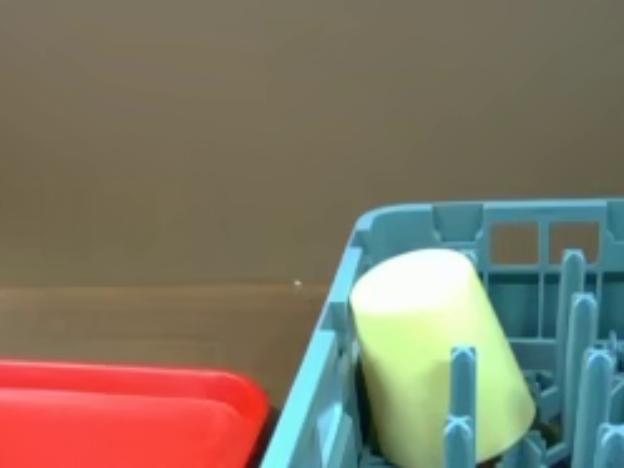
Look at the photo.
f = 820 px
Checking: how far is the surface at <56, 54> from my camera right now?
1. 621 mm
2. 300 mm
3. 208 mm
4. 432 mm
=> 1. 621 mm
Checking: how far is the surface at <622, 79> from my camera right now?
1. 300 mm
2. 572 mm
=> 2. 572 mm
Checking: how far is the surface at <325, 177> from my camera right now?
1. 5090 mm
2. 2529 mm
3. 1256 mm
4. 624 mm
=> 4. 624 mm
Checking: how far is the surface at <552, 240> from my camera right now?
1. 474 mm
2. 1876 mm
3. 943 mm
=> 1. 474 mm
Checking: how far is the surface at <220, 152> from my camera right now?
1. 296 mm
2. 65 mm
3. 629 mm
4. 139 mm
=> 3. 629 mm
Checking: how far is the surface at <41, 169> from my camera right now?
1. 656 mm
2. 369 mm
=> 1. 656 mm
